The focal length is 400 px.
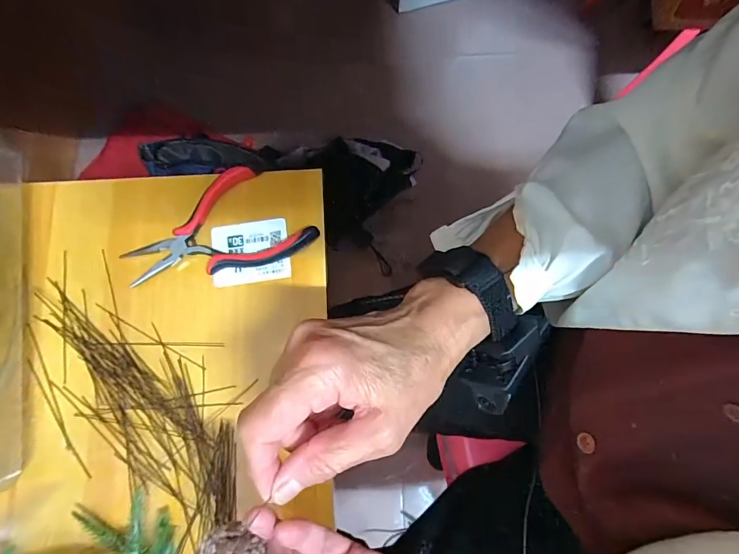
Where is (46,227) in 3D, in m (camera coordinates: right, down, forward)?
(-0.256, -0.039, 0.315)

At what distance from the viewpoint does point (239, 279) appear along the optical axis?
309 millimetres

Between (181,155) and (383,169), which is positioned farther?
(383,169)

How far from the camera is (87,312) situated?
30.1 cm

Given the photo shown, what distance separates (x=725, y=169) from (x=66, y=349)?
16.32 inches

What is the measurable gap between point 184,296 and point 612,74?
108.9cm

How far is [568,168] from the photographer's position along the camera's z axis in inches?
10.20

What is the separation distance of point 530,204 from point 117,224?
0.309 m

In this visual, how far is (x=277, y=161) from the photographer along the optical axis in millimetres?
797

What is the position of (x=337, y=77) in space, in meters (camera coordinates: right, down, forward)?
(-0.072, -0.446, 0.889)

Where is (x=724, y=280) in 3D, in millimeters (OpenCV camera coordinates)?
(157, 1, 176)

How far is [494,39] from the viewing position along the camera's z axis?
914 mm

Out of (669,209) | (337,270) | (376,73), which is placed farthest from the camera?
(376,73)

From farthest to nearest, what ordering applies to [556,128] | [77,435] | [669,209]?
[556,128] → [77,435] → [669,209]

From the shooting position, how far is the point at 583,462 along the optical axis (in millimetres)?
266

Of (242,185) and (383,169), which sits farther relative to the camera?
(383,169)

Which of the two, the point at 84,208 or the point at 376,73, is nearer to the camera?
the point at 84,208

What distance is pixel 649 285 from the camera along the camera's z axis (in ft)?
0.679

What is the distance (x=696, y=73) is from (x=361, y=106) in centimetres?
79.9

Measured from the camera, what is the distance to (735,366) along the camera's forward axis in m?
0.187

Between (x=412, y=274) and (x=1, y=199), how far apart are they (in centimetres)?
64.4

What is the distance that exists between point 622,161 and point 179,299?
318mm

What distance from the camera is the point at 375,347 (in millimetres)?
191
